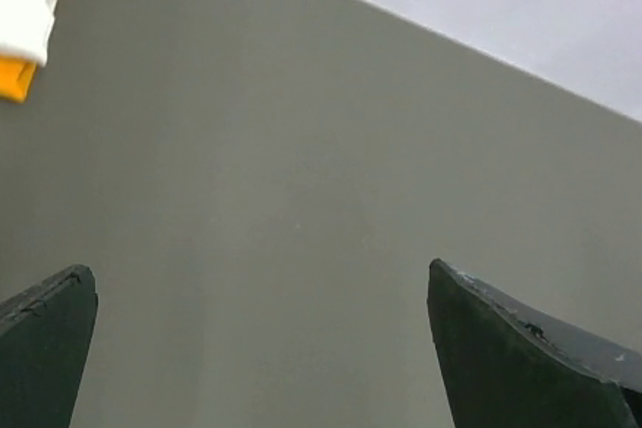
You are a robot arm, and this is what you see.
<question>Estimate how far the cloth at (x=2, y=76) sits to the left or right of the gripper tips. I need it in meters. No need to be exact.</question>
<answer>The lateral move that lines the hand up with the cloth at (x=2, y=76) is 0.16 meters to the left.</answer>
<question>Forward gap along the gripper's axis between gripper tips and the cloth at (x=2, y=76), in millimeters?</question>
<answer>Moving straight along its axis, the tool tip reaches the level of the cloth at (x=2, y=76) after 208 millimeters.</answer>
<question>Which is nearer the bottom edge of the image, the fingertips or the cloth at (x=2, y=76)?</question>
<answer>The fingertips are nearer the bottom of the image than the cloth at (x=2, y=76).</answer>
